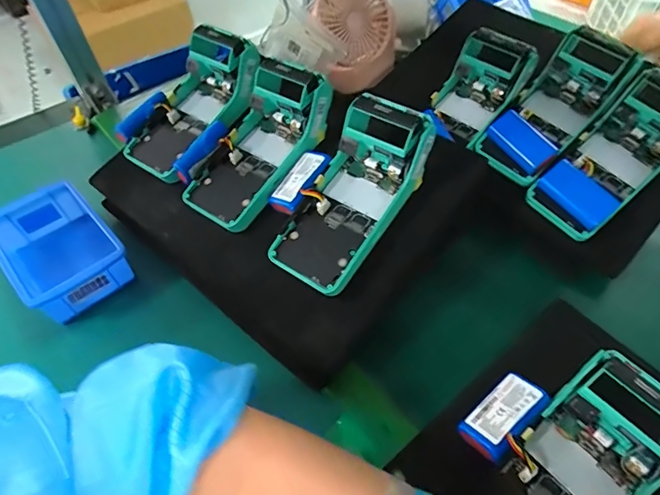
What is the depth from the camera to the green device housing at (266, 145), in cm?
41.6
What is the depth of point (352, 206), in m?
0.346
